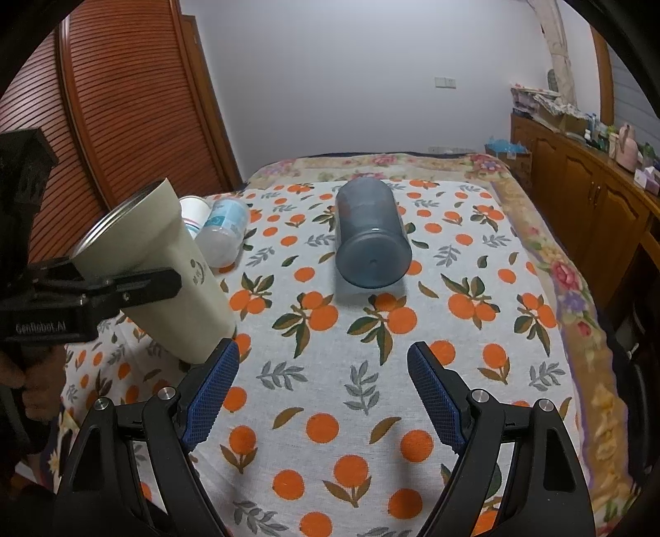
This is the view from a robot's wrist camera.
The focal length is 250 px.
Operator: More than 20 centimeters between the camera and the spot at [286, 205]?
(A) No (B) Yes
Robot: (B)
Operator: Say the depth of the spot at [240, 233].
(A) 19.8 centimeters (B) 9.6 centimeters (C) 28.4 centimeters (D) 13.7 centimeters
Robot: (C)
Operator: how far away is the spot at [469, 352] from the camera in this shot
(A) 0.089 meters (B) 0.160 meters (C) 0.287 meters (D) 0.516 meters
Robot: (B)
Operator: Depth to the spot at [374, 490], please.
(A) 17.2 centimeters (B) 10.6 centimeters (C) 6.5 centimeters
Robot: (B)
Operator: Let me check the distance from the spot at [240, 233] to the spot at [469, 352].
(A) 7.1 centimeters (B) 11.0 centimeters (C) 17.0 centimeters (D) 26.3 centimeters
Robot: (D)
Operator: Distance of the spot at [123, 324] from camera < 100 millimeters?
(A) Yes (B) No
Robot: (B)
